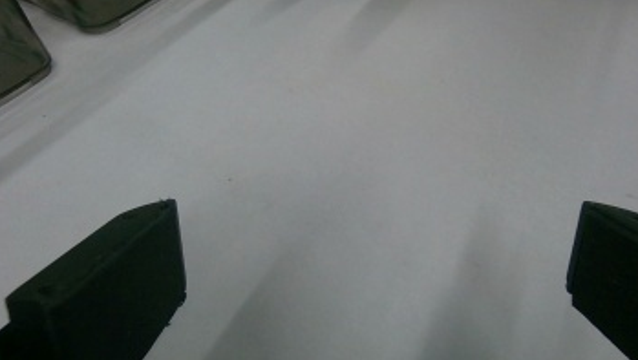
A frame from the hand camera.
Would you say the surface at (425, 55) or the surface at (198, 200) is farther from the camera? The surface at (425, 55).
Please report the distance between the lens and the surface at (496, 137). 16.3cm.
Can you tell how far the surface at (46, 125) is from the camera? 15.8cm.
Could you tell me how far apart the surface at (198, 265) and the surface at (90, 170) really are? 5.7cm.
